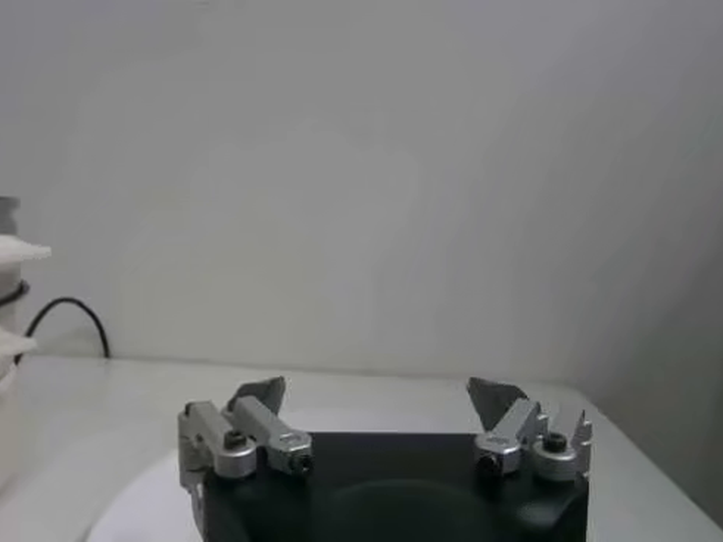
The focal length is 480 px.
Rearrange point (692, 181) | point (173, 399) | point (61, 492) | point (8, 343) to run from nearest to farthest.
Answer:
point (8, 343) → point (61, 492) → point (173, 399) → point (692, 181)

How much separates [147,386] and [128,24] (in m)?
0.447

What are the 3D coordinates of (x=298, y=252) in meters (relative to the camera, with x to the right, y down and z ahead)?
(-0.083, -0.024, 0.627)

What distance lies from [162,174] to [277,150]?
0.505 feet

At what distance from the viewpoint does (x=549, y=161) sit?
0.602 meters

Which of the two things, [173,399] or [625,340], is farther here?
[625,340]

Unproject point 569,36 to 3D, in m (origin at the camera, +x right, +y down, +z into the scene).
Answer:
(0.248, -0.281, 0.577)

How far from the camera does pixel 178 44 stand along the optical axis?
23.40 inches

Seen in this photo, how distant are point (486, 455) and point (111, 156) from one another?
2.073ft

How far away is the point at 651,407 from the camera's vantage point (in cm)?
65.3

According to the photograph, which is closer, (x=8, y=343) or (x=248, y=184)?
(x=8, y=343)

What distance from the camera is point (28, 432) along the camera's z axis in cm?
45.0

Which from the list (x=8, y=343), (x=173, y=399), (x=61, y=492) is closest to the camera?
(x=8, y=343)

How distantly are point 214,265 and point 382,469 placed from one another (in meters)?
0.533

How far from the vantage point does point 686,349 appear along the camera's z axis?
0.637 meters

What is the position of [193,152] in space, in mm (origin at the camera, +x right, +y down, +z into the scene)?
(-215, -151, 613)

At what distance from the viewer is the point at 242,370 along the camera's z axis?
25.12 inches

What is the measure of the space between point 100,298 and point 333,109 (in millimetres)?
400

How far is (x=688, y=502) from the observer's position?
15.41 inches

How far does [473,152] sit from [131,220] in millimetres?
450

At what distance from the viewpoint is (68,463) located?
15.89 inches

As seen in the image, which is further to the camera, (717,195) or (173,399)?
(717,195)

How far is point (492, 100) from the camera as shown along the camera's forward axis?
591 millimetres
